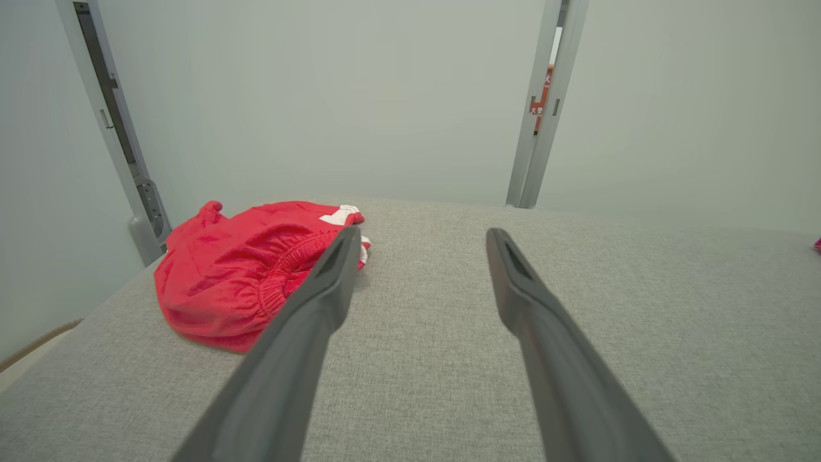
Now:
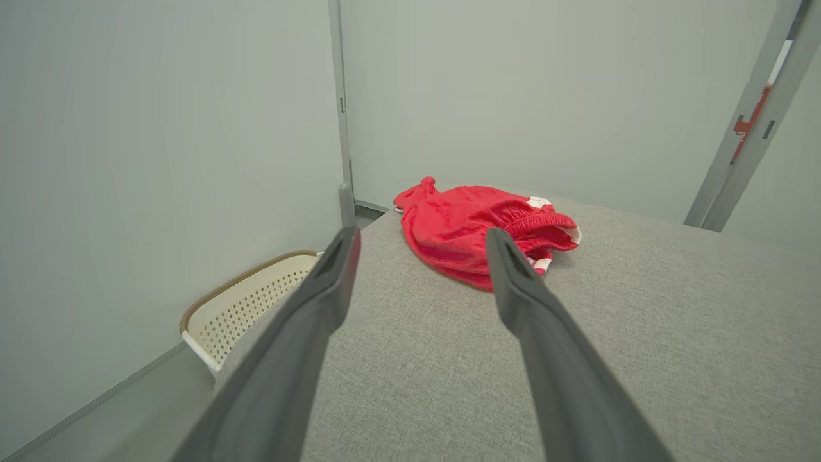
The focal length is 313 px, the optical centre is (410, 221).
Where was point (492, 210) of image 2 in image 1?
[251, 244]
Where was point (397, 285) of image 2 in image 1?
[125, 376]
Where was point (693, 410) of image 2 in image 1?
[476, 448]
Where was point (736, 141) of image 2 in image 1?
[534, 119]
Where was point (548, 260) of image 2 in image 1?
hidden
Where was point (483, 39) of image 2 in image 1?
[282, 30]
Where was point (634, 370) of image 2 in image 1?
[415, 414]
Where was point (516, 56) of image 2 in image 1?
[322, 49]
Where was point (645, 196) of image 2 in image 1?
[471, 179]
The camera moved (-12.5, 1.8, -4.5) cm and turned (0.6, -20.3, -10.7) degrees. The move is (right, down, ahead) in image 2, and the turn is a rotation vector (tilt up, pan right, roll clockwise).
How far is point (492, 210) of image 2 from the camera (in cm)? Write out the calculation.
Same point in image 1: (251, 244)
Lens distortion: small
Without the rotation = (251, 244) rotated by (-0.6, 20.3, 10.7) degrees = (371, 228)
Disparity in x = 371 - 492 = -121 px
Pixels from centre = 371 - 410 = -39 px
Depth = (focal length × move right - pixels from centre × move ahead) / disparity = (313 × (-12.5) - (-39) × (-4.5)) / (-121) = (-3912.5 - 175.5) / (-121) = -4088 / (-121) = 33.8 cm
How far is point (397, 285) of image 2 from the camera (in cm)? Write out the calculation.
Same point in image 1: (125, 376)
Lens distortion: too large to triangulate
Depth ≈ 32.5 cm
